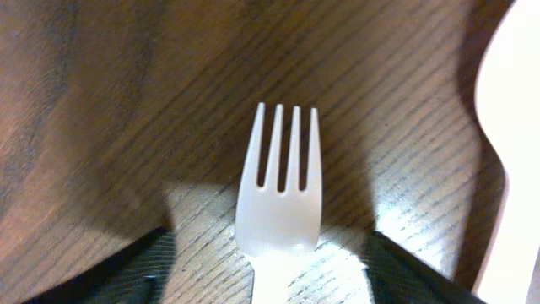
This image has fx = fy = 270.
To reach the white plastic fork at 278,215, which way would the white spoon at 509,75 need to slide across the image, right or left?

Left

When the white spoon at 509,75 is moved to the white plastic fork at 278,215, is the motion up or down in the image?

Down

